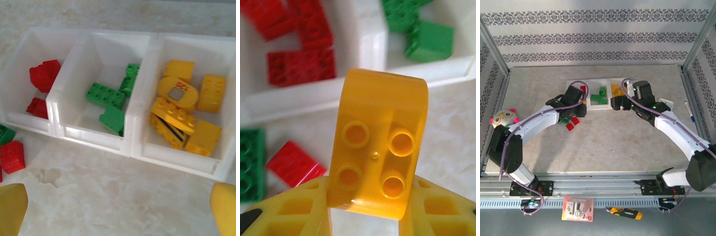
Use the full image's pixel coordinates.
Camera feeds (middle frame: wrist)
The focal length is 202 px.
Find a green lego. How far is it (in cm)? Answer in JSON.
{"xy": [242, 164], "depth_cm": 17.5}
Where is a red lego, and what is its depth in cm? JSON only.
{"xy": [296, 163], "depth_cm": 18.2}
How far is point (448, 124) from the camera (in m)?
0.237
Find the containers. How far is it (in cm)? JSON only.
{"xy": [324, 93], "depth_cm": 17.6}
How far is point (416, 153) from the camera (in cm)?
7.1
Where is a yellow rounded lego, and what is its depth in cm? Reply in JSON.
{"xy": [378, 144], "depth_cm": 7.2}
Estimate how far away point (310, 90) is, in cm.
17.3
